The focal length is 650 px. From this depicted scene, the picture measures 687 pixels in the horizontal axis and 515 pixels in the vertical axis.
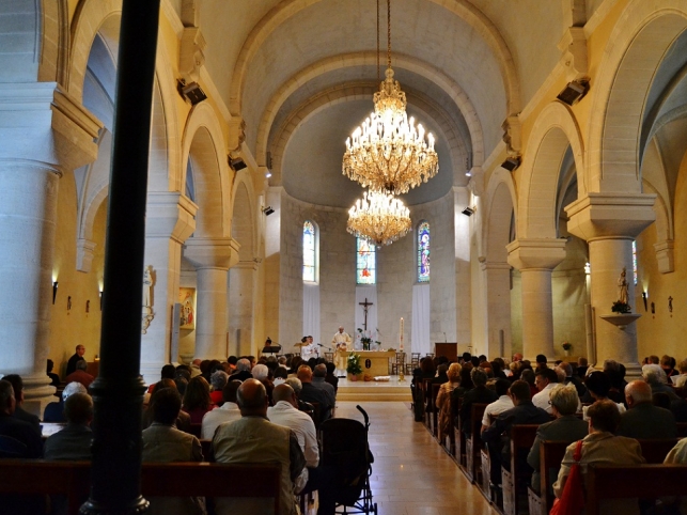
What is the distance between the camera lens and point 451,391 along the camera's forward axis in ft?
28.6

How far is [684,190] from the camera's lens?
1598 centimetres

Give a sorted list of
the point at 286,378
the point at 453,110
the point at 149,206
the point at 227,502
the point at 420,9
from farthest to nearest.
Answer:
the point at 453,110 > the point at 420,9 > the point at 149,206 > the point at 286,378 > the point at 227,502

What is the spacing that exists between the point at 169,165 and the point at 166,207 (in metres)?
0.68

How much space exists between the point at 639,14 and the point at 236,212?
1123cm

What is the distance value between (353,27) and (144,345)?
11.4 metres

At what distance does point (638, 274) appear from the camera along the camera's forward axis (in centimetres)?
1844

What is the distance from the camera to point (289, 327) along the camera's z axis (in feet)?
74.2

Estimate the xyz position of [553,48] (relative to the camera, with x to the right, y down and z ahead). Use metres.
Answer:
(3.98, -3.95, 12.34)

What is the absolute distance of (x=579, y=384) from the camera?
322 inches

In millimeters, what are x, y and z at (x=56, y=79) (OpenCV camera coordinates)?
(-2628, -1627, 5992)

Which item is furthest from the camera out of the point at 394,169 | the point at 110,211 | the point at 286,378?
the point at 394,169

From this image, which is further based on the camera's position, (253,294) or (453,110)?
(453,110)

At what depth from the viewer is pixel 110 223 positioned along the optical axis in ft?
7.75

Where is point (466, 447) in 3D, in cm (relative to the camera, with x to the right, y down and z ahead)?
(147, 227, 782)

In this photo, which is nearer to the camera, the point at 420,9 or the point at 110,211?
the point at 110,211

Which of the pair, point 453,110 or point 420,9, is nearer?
point 420,9

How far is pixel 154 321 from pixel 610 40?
7997 mm

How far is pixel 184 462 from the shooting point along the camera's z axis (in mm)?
3726

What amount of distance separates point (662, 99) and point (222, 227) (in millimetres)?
9080

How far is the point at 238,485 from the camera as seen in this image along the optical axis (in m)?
3.48

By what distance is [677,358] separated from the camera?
52.5 feet

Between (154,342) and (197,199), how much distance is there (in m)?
4.57
